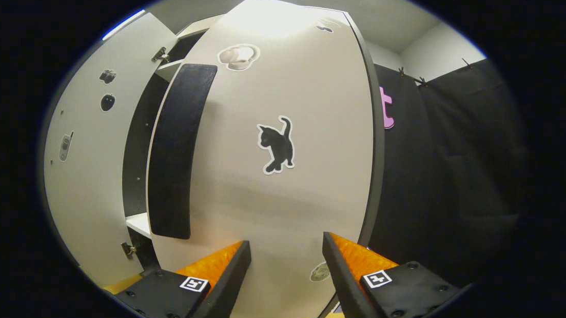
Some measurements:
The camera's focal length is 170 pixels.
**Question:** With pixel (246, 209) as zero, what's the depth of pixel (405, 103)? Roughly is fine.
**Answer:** 24 inches

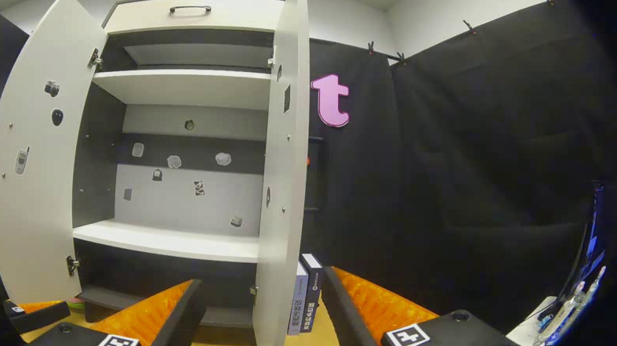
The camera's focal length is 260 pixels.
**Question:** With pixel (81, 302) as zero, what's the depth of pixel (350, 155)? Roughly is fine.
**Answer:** 29 inches

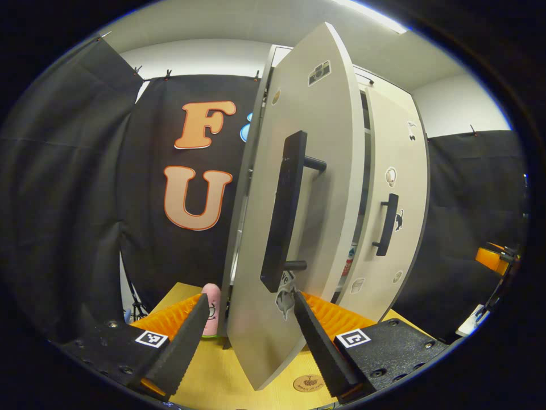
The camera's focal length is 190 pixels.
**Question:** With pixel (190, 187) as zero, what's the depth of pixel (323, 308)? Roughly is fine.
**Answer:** -23 inches

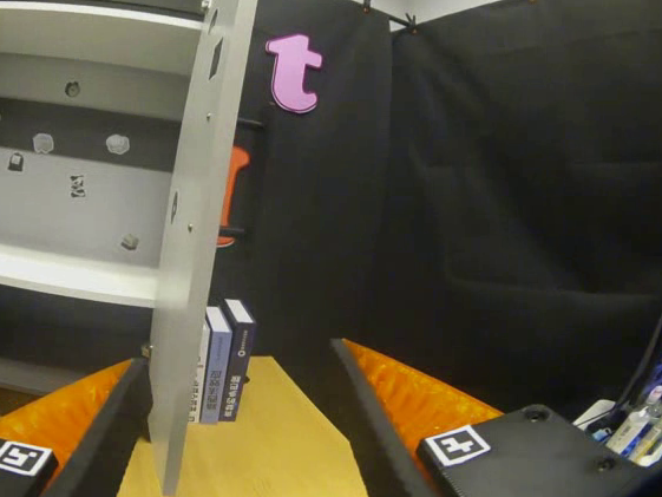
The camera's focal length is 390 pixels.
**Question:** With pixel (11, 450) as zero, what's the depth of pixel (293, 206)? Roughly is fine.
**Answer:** 41 inches

